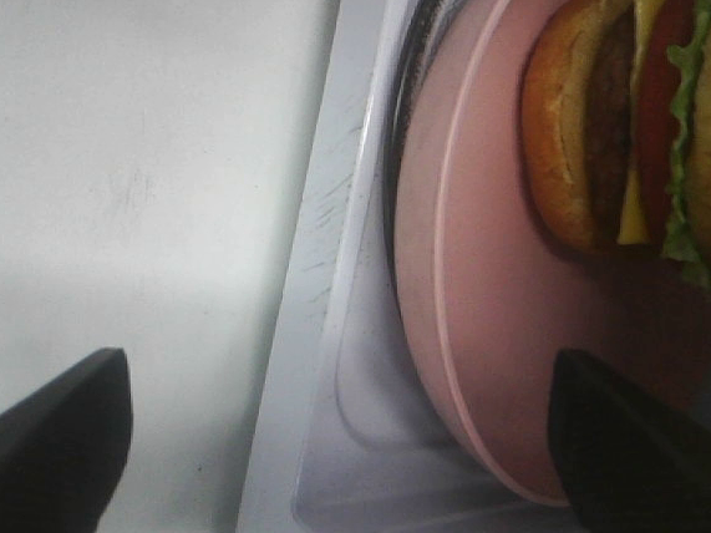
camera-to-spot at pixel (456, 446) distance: 24.3 centimetres
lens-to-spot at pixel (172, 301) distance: 21.7 centimetres
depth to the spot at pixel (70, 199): 19.2 centimetres
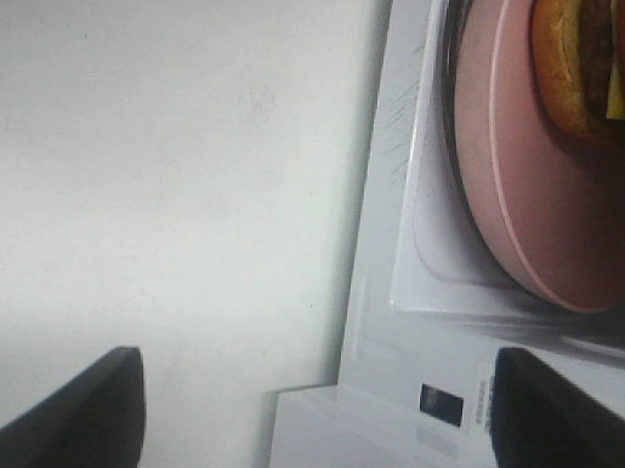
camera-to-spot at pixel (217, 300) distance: 27.3 centimetres
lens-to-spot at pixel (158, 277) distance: 25.6 centimetres
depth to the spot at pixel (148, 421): 25.8 centimetres
